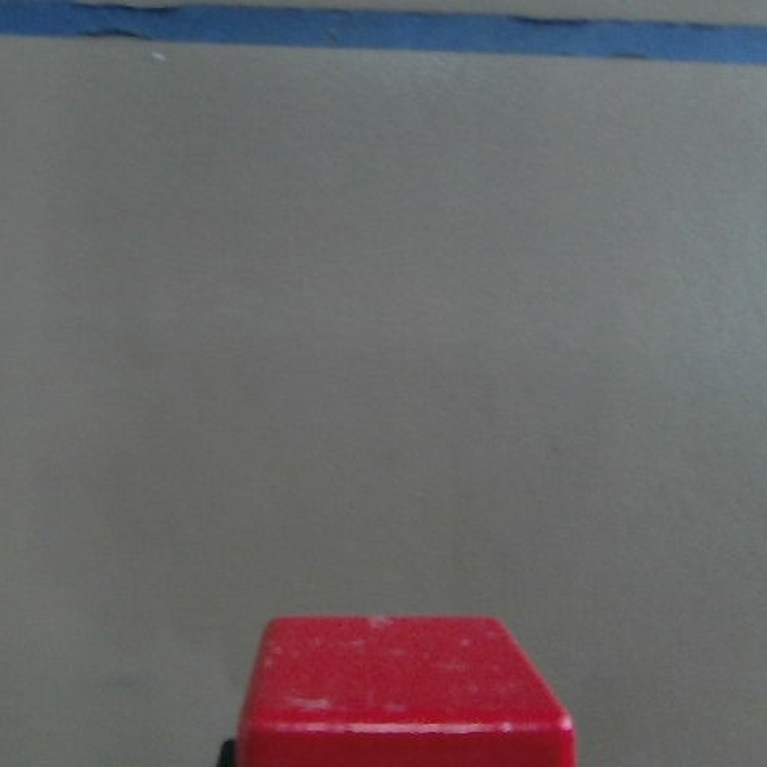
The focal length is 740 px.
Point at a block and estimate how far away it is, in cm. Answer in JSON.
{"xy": [347, 691], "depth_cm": 9.1}
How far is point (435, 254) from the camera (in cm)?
19.1
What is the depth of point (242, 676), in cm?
18.9
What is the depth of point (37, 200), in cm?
19.5
